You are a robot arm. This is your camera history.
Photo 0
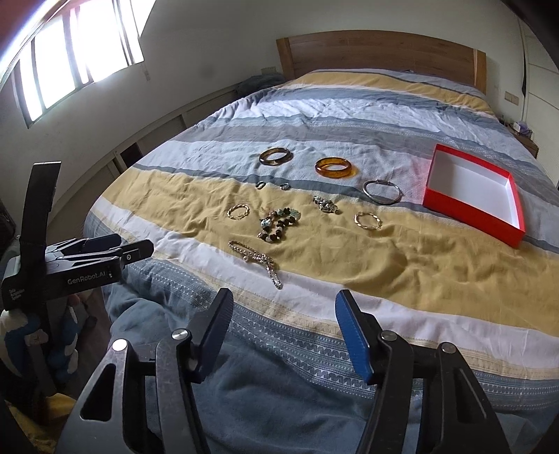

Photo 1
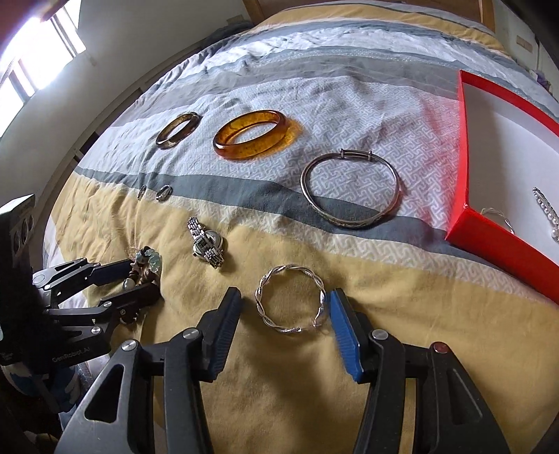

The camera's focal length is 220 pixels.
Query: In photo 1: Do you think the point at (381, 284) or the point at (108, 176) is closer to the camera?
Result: the point at (381, 284)
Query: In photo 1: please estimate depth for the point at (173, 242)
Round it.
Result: roughly 16 cm
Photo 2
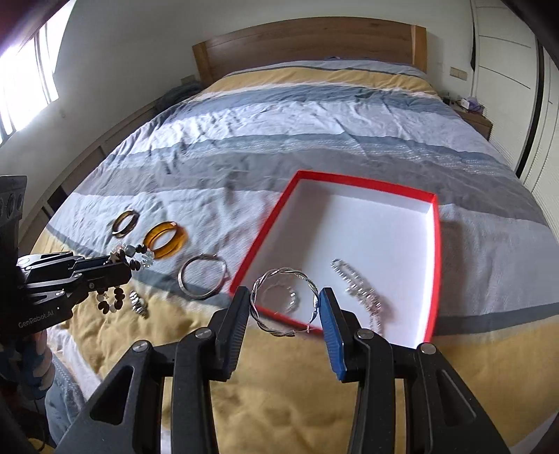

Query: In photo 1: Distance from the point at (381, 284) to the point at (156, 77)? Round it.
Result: roughly 183 cm
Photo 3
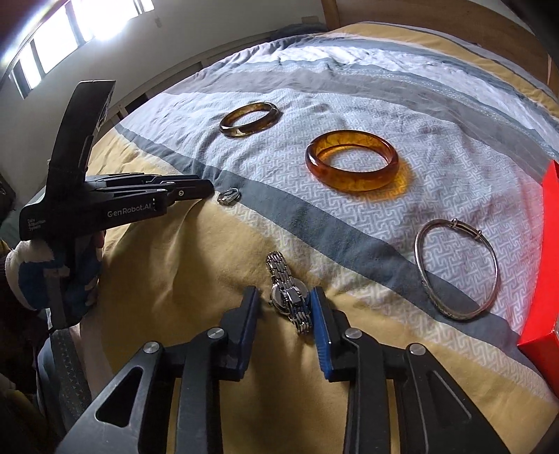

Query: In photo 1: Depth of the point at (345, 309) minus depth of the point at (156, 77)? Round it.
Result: roughly -96 cm
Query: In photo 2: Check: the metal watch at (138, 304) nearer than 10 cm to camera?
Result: no
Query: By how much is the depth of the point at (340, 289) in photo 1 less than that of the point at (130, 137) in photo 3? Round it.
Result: 25 cm
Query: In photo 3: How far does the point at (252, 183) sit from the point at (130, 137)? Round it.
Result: roughly 42 cm
